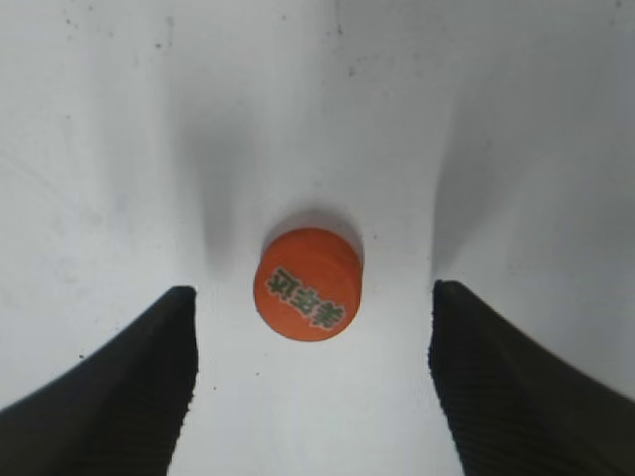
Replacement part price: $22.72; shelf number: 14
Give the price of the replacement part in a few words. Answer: $22.72
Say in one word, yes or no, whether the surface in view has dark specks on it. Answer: Yes
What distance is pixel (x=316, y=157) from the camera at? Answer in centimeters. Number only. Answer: 12.2
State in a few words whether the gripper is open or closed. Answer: The gripper is open.
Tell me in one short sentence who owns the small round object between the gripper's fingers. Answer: I can't tell from the photo who owns it.
